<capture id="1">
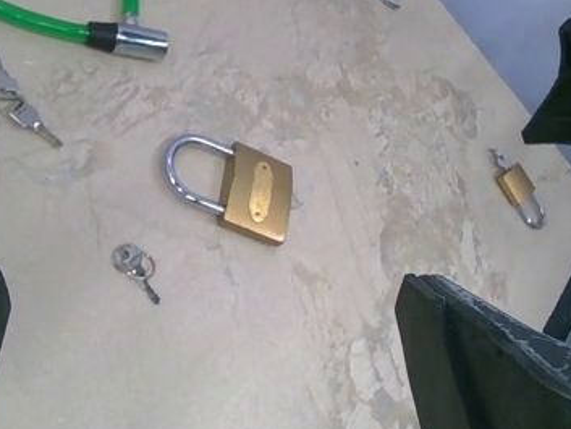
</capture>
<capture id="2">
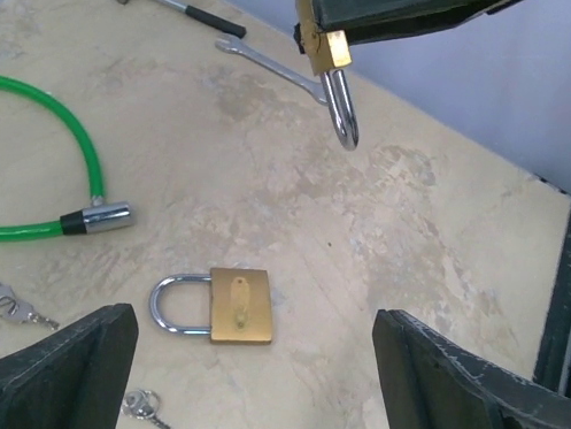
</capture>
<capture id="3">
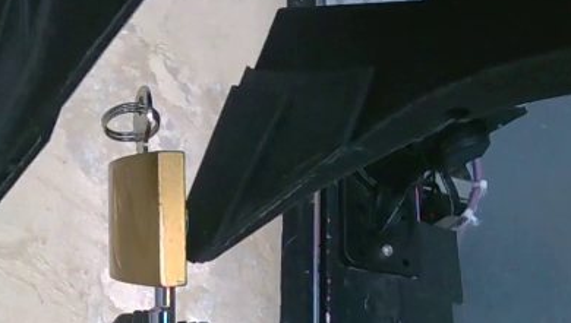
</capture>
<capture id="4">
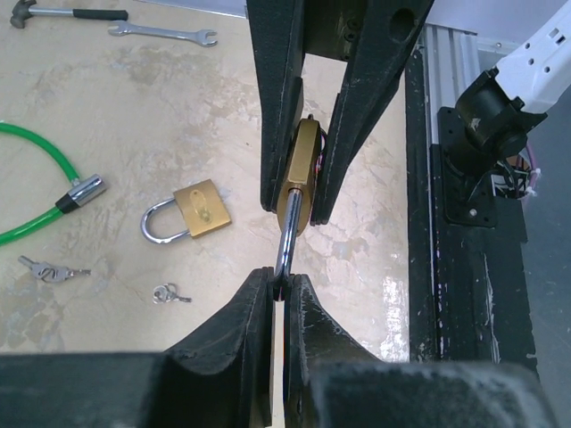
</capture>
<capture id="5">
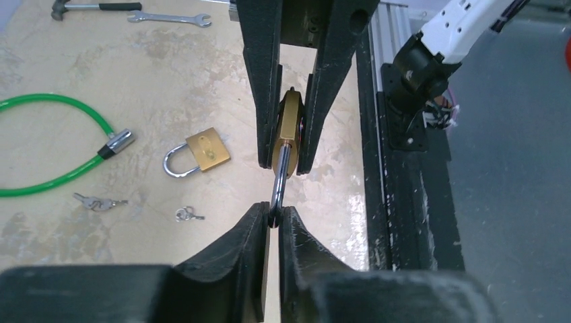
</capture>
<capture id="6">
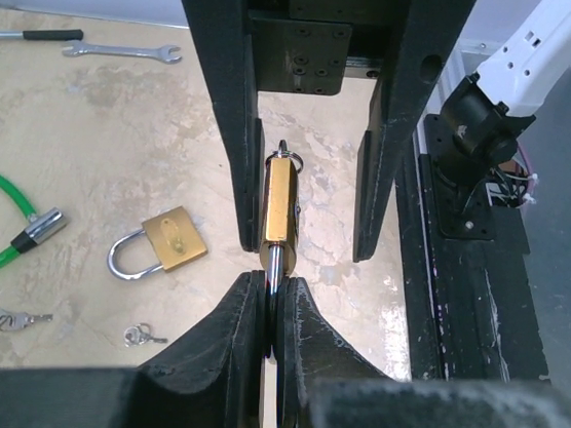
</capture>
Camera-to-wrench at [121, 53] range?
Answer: Approx. 658mm
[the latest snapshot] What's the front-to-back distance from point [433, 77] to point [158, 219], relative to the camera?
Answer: Approx. 357mm
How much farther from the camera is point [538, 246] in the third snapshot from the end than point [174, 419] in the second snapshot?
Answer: 129mm
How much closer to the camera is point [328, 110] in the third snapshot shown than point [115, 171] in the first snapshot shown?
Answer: 306mm
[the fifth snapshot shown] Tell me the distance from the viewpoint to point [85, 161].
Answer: Approx. 462mm
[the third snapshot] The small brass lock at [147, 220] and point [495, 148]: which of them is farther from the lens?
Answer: Point [495, 148]
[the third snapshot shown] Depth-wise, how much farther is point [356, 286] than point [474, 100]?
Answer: Approx. 347mm
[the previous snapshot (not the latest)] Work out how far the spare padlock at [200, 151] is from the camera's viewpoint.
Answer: Approx. 470mm
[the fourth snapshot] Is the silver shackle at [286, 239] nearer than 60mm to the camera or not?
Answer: No
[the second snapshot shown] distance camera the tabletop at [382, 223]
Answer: Approx. 526mm
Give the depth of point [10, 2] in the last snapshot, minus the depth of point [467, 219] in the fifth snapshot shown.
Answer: 277mm
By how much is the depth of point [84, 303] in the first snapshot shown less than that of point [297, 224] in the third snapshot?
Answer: 78mm
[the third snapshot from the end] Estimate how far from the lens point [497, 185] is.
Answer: Approx. 530mm
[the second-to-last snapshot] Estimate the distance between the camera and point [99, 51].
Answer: Approx. 559mm
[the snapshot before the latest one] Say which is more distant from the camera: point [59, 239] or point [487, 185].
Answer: Point [487, 185]
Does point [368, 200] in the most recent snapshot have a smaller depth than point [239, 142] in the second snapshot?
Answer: Yes
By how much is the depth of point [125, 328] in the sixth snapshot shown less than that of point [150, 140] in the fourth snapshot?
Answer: 77mm
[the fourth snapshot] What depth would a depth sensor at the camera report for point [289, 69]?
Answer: Approx. 133mm
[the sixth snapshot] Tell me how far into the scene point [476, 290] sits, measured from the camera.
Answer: Approx. 503mm
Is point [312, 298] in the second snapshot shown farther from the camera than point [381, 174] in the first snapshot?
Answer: No
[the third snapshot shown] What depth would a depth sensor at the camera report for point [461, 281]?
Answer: Approx. 543mm
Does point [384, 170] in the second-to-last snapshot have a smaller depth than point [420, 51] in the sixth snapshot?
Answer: No
